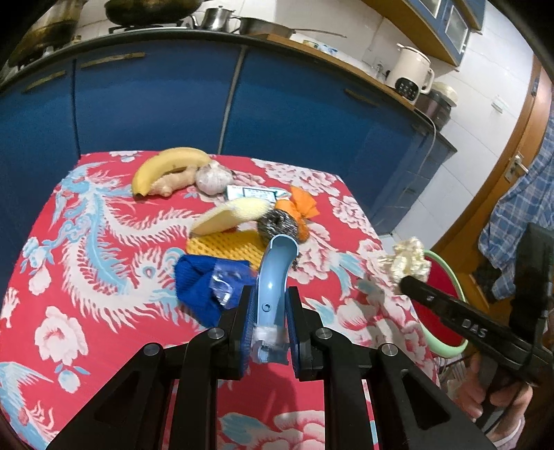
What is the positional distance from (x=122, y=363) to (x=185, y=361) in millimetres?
136

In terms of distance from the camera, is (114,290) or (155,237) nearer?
(114,290)

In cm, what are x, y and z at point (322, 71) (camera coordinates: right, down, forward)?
(12.7, -42.0, 41.3)

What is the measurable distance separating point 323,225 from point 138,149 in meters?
0.454

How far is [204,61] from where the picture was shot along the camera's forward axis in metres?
0.320

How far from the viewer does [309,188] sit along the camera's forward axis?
0.388 meters

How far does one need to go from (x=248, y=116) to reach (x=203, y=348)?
1.714ft

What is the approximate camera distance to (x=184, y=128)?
42.7 cm

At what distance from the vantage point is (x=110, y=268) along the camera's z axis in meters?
0.177

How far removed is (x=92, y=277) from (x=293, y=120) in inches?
21.87

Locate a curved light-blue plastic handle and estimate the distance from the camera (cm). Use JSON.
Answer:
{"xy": [275, 273], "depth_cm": 12.5}

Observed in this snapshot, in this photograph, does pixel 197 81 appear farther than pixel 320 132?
No

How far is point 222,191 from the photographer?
0.291 metres

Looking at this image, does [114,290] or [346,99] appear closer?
[114,290]

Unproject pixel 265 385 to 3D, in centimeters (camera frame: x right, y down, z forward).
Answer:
(-0.6, 12.8, 15.2)

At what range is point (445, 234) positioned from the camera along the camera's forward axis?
3.203 ft

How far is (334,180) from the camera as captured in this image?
0.448 m

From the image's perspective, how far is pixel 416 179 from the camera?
37.63 inches
